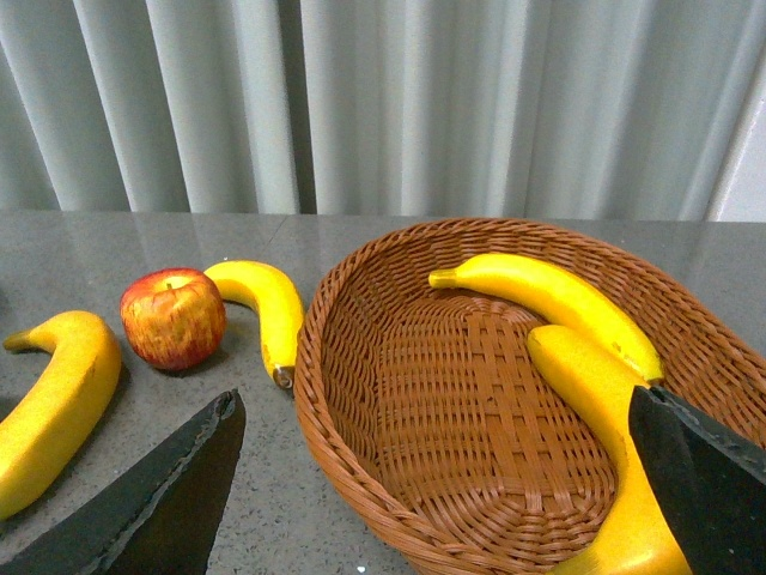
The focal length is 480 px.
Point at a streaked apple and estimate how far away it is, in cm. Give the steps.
Pixel: (171, 308)
Endpoints: (126, 334), (222, 302)
Apparent size = sqrt((222 - 126)^2 + (334 - 302)^2) = 101 px
Physical size: about 6.9 cm
Depth = focal length * physical size / apparent size = 480 * 6.9 / 101 = 32.8 cm
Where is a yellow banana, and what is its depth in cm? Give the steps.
Pixel: (546, 288)
Endpoints: (464, 262), (652, 345)
Apparent size = sqrt((652 - 464)^2 + (345 - 262)^2) = 206 px
Physical size: about 15.8 cm
Depth = focal length * physical size / apparent size = 480 * 15.8 / 206 = 36.8 cm
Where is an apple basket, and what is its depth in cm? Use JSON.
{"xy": [435, 428], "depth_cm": 29.0}
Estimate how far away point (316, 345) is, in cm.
27.7
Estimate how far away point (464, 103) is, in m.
0.60
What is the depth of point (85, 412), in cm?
29.0
